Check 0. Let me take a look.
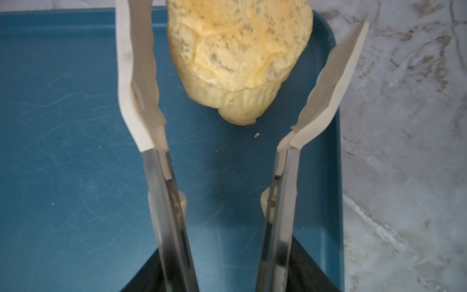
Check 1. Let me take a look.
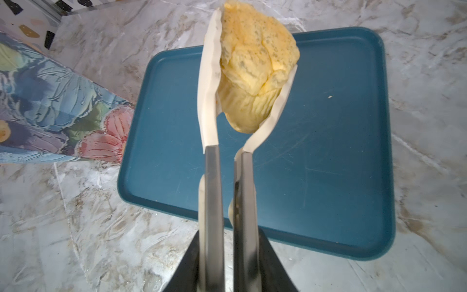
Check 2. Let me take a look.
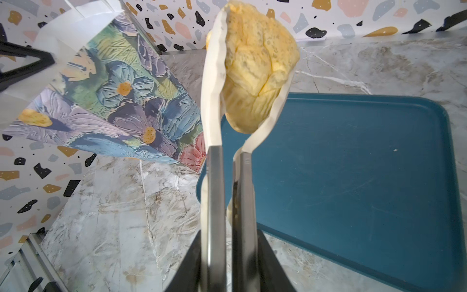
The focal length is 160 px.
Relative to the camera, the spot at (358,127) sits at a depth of 28.9 cm.
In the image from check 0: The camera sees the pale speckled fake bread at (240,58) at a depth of 8.3 cm.
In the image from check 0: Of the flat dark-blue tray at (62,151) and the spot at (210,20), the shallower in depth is the spot at (210,20).
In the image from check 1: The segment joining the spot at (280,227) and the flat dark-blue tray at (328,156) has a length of 10.1 cm.
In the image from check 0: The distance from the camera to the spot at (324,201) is 12.3 cm.
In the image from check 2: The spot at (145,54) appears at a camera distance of 21.6 cm.
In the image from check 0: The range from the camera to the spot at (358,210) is 12.7 cm.
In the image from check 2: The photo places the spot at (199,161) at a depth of 37.9 cm.
